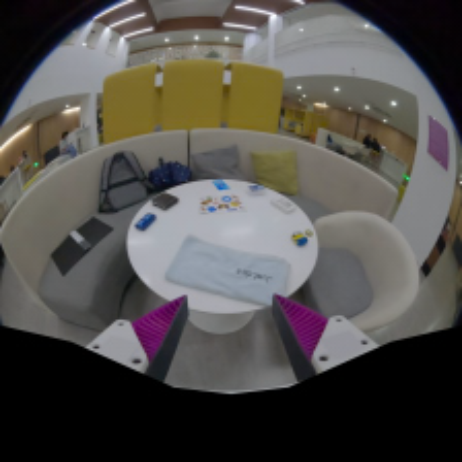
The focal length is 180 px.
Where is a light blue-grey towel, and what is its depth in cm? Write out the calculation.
Location: (225, 265)
Endpoints: (173, 258), (286, 285)
Span in pixels = √((286 − 173)² + (285 − 258)²) = 116 px
Physical span ≈ 37.9 cm
Distance from the camera = focal length × physical span ÷ span in pixels = 180 × 37.9 ÷ 116 = 58.8 cm
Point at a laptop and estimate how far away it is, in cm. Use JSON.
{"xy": [83, 246], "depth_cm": 83.9}
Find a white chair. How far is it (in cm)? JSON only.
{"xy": [374, 258], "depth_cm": 79.7}
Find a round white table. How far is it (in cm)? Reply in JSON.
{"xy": [161, 234], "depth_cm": 68.4}
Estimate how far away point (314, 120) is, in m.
6.432
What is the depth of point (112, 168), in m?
1.118
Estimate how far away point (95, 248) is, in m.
0.858
